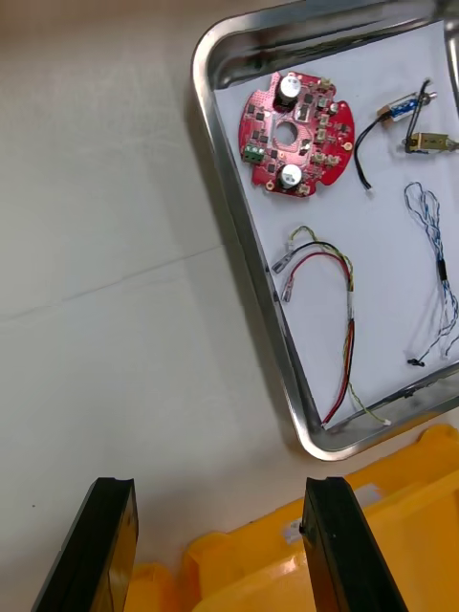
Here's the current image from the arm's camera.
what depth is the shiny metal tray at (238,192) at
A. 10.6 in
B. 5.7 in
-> A. 10.6 in
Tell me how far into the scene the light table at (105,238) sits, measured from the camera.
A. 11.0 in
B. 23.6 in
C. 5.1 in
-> A. 11.0 in
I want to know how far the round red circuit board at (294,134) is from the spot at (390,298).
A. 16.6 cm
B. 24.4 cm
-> A. 16.6 cm
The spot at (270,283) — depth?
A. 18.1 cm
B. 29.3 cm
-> B. 29.3 cm
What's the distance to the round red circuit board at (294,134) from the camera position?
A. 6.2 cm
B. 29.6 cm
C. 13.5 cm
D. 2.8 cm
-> B. 29.6 cm
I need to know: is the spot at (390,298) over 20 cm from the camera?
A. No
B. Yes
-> B. Yes
